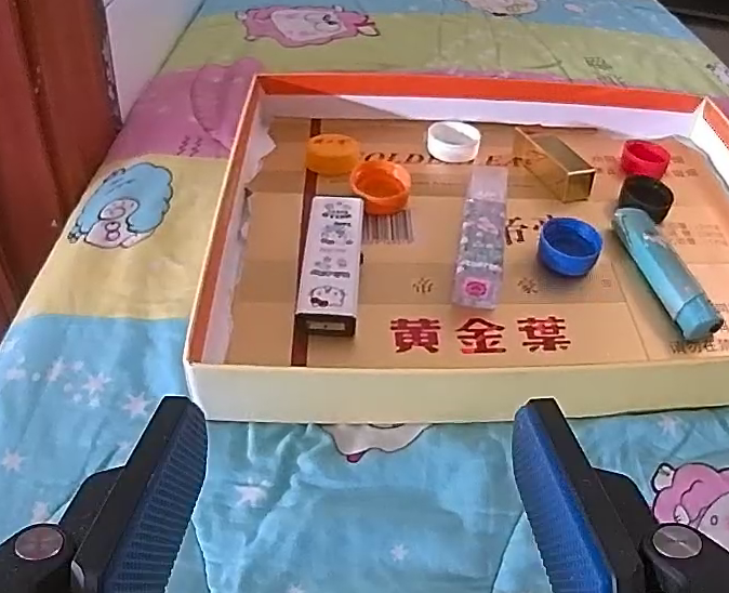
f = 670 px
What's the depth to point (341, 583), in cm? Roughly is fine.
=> 20
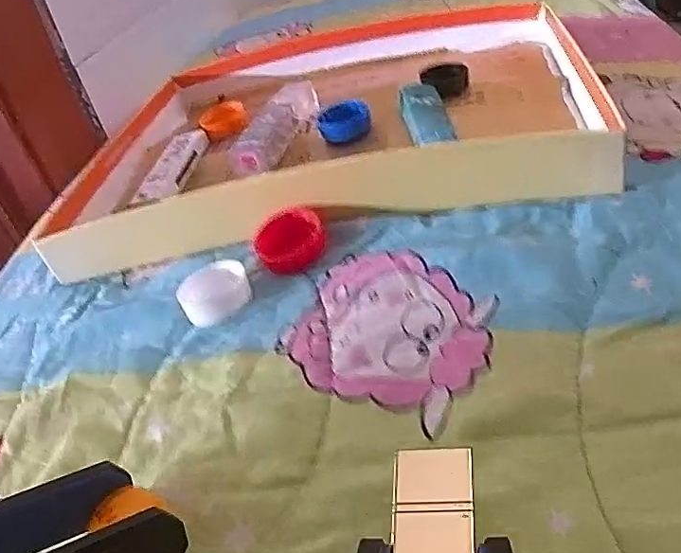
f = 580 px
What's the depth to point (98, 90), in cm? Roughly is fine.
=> 51
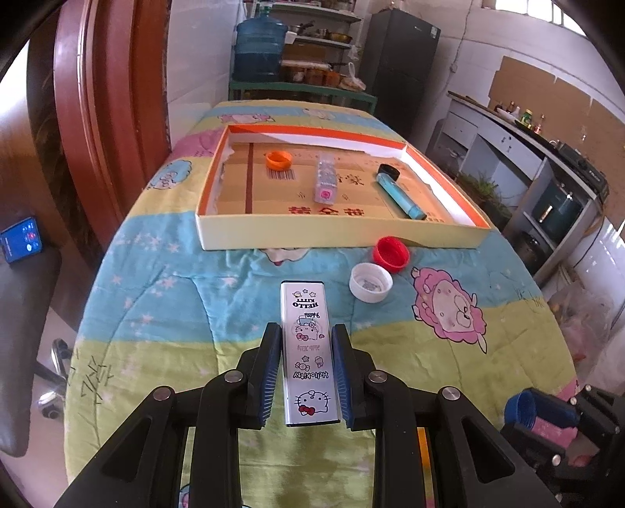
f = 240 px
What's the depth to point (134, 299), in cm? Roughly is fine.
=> 14
